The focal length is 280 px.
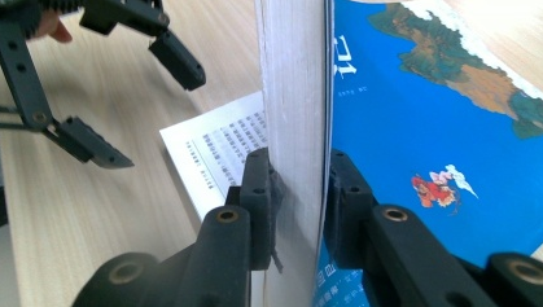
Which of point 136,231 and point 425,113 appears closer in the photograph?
point 136,231

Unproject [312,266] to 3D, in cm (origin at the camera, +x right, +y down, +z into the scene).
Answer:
(1.4, 3.7, 9.2)

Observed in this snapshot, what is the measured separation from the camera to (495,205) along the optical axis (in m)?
0.190

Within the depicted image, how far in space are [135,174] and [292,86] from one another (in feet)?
0.520

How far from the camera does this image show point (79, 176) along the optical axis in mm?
194

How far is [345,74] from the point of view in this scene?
241mm

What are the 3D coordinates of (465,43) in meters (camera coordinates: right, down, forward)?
(0.180, -0.102, 0.259)

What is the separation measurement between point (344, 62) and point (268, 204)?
0.673 ft

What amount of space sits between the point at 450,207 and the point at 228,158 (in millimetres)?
155

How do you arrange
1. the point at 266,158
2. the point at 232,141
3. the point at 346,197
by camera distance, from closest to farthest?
the point at 346,197 → the point at 266,158 → the point at 232,141

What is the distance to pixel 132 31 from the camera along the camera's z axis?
26.0cm

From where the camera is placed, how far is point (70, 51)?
24.7 cm

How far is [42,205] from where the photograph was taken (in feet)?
0.602

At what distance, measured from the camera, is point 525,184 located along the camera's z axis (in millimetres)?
197

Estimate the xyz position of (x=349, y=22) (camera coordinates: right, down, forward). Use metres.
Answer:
(0.074, -0.126, 0.269)

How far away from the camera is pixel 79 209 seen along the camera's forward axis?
0.601 ft

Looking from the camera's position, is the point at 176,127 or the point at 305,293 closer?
the point at 305,293

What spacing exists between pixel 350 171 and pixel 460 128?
18.1 cm

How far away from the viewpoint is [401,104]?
228mm

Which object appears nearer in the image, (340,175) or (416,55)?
(340,175)

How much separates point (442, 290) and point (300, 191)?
49mm

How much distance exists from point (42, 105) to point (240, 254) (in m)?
0.137

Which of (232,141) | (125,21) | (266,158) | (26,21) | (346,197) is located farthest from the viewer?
(232,141)
